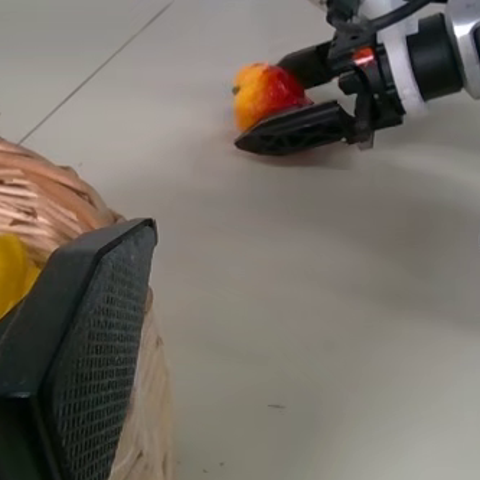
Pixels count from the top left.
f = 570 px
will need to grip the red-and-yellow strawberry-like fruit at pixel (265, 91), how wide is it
About 1.6 inches.
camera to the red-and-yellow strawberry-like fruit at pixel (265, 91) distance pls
About 13.6 inches.
